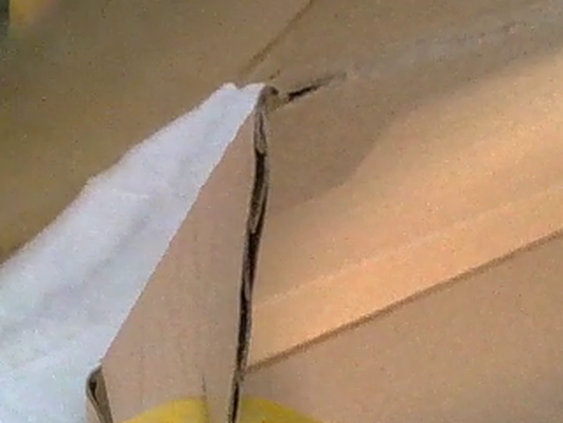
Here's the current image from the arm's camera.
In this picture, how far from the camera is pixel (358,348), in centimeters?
The distance from the camera to pixel (358,348) is 28 centimeters.
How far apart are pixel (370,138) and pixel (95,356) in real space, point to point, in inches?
As the crow flies, pixel (370,138) to pixel (95,356) is 6 inches.
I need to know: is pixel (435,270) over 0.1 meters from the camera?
Yes
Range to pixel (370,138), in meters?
In this image, the depth of pixel (370,138) is roughly 0.13 meters.
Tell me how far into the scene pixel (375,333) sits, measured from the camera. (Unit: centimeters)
The camera sees pixel (375,333) at a depth of 28 centimeters.
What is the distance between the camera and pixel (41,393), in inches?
From the lens, pixel (41,393) is about 9 inches away.
